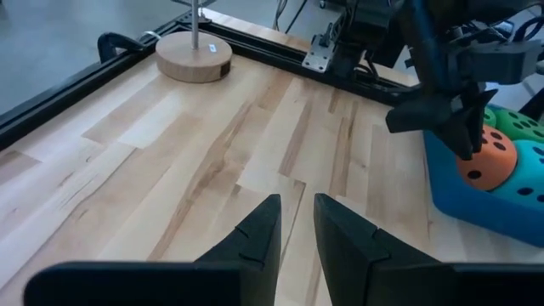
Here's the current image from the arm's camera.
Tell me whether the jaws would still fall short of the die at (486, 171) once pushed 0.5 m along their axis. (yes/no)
No

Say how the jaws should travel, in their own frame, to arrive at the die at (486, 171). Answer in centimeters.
29.4 cm right, 9.9 cm down, 26.5 cm forward

